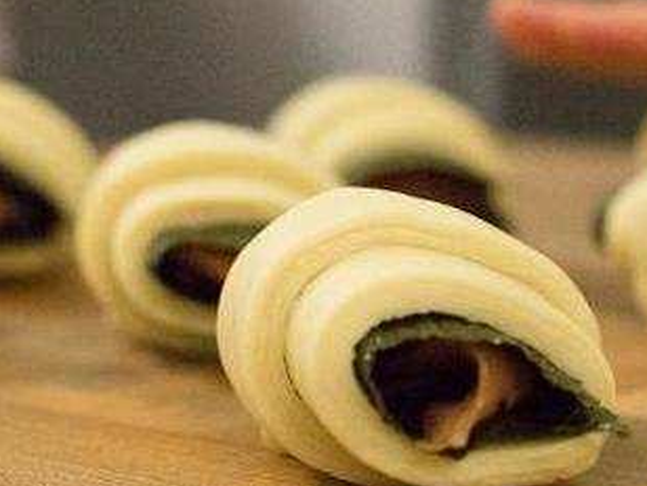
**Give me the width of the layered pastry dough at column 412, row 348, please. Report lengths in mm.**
Approx. 56 millimetres

